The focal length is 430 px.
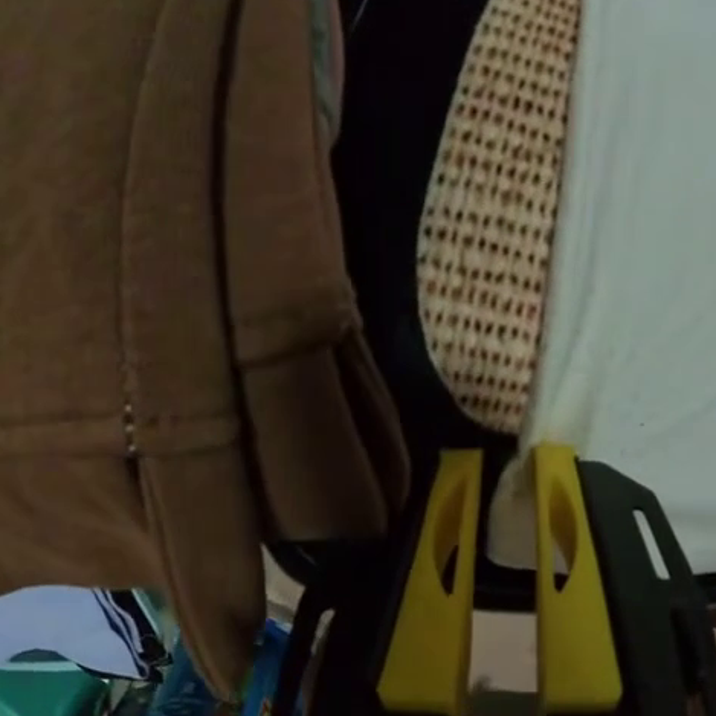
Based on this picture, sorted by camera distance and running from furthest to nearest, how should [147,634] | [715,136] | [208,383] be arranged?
1. [147,634]
2. [715,136]
3. [208,383]

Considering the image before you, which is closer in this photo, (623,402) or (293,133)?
(293,133)

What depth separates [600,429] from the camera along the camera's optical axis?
0.18 metres

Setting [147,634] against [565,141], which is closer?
[565,141]

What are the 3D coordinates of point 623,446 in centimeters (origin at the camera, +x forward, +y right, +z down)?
(17.9, 13.0, 4.1)

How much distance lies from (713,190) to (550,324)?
0.388 feet

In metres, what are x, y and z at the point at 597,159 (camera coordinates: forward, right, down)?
(0.166, 0.100, -0.096)

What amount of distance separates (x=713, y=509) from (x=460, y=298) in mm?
193

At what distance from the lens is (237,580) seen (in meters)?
0.10

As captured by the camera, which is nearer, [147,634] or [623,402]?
[623,402]

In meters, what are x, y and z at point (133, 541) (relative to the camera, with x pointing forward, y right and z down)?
(0.101, -0.061, 0.043)

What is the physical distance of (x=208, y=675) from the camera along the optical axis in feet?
0.31

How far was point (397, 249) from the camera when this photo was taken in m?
0.18

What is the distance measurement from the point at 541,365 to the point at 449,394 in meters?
0.04

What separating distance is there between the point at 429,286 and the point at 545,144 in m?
0.09

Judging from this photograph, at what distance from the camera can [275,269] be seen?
0.291ft

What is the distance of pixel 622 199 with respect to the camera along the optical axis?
0.17m

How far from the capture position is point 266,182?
0.284ft

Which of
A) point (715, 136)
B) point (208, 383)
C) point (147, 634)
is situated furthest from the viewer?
point (147, 634)

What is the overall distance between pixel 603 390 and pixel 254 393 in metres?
0.16

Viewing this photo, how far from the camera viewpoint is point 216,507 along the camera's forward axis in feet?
0.29

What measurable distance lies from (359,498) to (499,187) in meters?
0.14

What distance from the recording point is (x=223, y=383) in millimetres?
85
